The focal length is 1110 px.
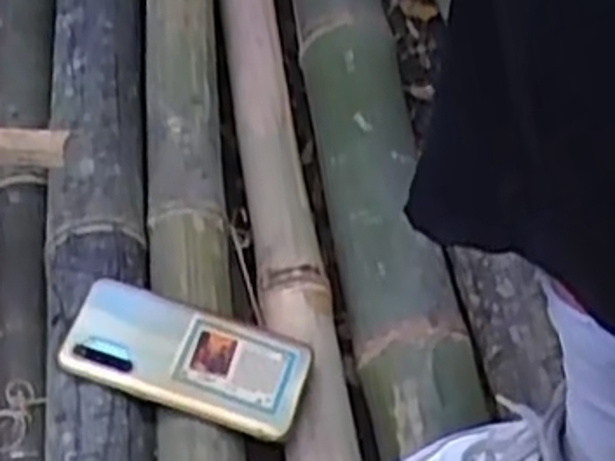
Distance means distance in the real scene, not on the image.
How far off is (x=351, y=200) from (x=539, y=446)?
1.073ft

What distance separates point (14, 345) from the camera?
0.848 m

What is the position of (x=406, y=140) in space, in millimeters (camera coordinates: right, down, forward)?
(84, -77, 940)

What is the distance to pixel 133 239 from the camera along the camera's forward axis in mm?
822

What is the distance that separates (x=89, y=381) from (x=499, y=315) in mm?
293

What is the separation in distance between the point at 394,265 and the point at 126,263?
0.201 meters

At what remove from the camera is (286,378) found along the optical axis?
74.7cm

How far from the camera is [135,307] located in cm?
76.0

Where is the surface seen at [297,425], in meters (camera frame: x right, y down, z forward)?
(-0.007, 0.130, 0.741)

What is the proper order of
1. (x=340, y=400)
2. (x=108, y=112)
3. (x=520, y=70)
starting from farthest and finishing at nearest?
(x=108, y=112), (x=340, y=400), (x=520, y=70)

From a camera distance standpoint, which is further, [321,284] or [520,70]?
[321,284]

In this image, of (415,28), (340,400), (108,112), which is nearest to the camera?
(340,400)

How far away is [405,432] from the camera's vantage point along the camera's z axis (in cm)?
76.6

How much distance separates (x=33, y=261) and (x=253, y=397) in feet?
0.829

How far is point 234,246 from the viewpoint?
85.3 centimetres

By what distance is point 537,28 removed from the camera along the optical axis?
43.7 cm

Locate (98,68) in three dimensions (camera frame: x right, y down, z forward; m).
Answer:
(-0.173, -0.134, 0.921)

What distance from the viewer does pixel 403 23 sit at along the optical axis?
3.642 ft

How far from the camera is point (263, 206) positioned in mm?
891

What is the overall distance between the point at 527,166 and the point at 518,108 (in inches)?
1.15

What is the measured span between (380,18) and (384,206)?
27.0 cm

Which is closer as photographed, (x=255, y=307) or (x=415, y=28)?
(x=255, y=307)

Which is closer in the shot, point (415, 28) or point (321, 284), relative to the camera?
point (321, 284)
